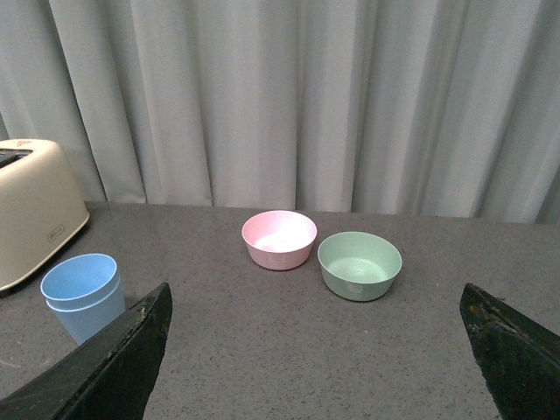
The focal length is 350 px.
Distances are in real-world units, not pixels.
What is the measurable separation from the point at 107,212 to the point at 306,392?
1.789ft

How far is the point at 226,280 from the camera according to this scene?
1.730ft

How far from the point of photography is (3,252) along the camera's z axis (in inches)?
18.97

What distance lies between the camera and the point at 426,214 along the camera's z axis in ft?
2.424

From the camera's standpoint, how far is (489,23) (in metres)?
0.544

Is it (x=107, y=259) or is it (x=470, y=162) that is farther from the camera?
(x=470, y=162)

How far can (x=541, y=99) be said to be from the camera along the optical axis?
59.1 cm

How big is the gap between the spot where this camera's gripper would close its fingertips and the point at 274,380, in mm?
324

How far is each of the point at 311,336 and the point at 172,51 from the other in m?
0.485

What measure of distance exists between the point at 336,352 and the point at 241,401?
0.124 meters

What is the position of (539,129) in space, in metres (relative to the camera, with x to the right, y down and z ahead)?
(0.456, -0.150, 0.607)

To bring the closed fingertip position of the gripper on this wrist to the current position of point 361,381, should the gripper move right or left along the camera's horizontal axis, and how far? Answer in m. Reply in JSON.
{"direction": "right", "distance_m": 0.081}

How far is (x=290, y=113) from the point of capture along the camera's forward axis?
0.623 metres

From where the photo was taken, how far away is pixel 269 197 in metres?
0.704

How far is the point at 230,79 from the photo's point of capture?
1.944 ft

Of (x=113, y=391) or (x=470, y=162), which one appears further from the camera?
(x=470, y=162)

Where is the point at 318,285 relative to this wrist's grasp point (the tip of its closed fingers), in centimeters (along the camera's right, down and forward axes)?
(4.7, 8.4, 41.4)

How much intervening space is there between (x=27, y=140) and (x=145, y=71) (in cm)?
23.6

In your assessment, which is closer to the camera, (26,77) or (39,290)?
(39,290)

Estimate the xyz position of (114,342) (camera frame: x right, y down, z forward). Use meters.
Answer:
(-0.035, 0.027, 0.073)

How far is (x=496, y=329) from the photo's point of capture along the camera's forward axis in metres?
0.084

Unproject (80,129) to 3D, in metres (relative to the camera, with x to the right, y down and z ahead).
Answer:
(-0.380, -0.160, 0.657)

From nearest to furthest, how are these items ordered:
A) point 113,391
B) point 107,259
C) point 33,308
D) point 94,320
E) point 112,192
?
point 113,391
point 94,320
point 107,259
point 33,308
point 112,192

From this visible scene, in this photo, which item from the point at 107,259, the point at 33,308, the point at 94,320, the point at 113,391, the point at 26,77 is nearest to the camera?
the point at 113,391

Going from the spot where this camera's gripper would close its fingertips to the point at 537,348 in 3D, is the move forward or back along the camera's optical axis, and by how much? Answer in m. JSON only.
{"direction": "back", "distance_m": 0.027}

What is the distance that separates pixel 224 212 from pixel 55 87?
1.213 feet

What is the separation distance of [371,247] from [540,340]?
481 mm
